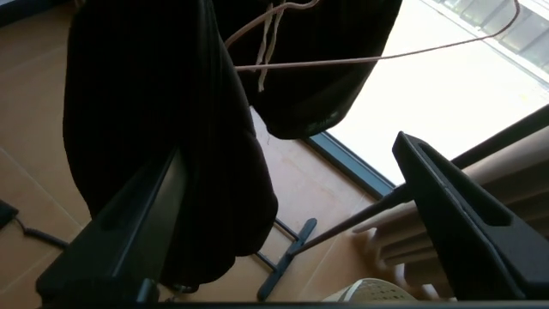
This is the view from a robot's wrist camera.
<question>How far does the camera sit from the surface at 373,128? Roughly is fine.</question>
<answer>The depth is 52 inches.</answer>
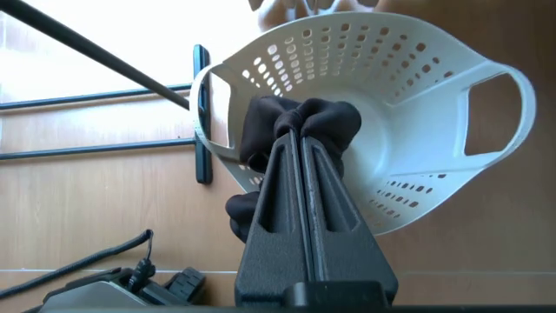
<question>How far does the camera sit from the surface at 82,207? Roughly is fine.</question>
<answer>The depth is 35 inches.</answer>
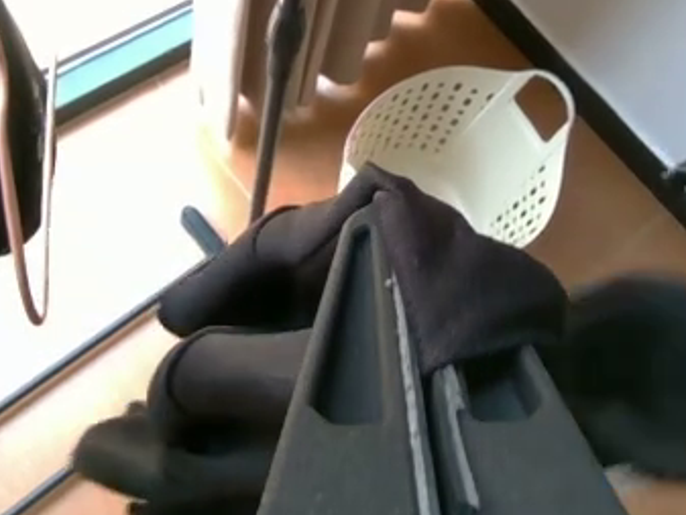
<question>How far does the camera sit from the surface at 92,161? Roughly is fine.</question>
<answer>The depth is 57 inches.</answer>
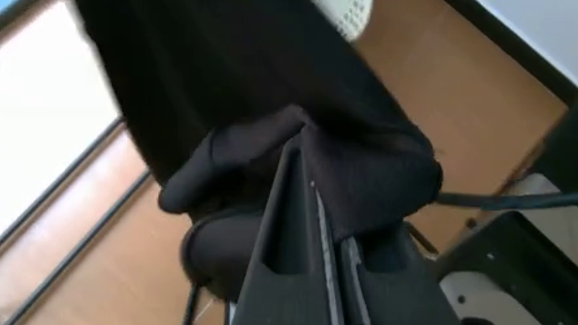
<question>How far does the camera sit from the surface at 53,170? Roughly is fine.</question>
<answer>The depth is 48 inches.</answer>
